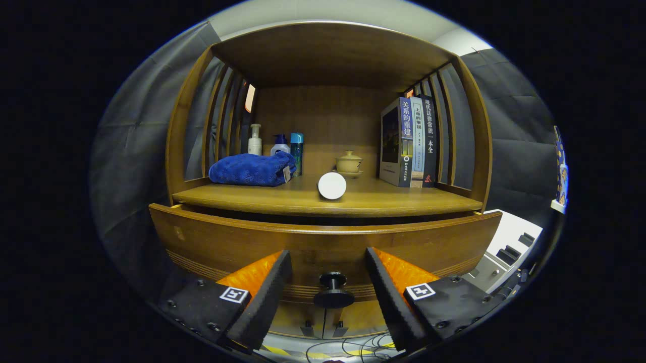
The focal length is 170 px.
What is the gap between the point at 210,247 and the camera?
0.145 metres

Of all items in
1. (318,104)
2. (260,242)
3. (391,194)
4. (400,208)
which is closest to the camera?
(260,242)

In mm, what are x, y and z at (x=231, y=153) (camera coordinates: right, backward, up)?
(-265, -397, 111)

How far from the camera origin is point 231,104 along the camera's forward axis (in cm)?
34.4

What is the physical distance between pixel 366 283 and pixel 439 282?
0.341ft

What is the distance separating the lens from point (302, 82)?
1.455 ft

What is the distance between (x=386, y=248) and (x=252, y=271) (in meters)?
0.124

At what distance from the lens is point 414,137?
0.328 metres

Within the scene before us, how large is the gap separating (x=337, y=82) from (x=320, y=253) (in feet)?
1.859

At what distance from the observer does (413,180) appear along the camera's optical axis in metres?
0.353

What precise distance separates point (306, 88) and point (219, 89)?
31.2 cm

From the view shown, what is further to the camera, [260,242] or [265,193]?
[265,193]

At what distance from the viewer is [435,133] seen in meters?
0.324

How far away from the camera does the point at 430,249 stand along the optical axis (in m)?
0.149

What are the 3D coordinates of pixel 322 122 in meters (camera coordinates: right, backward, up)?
(-0.014, -0.507, 0.249)

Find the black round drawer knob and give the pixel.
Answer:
(333, 291)

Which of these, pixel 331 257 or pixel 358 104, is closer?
pixel 331 257

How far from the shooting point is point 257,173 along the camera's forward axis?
28.9 cm
